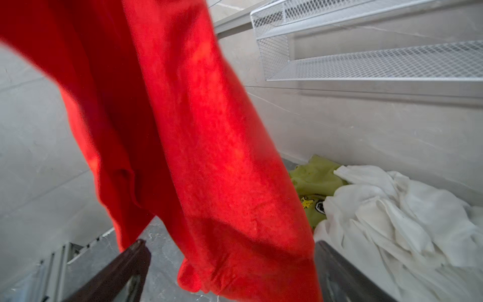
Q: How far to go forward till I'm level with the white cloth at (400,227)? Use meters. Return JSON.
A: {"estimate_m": 0.088}
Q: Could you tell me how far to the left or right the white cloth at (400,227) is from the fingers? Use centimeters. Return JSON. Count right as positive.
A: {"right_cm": 21.9}
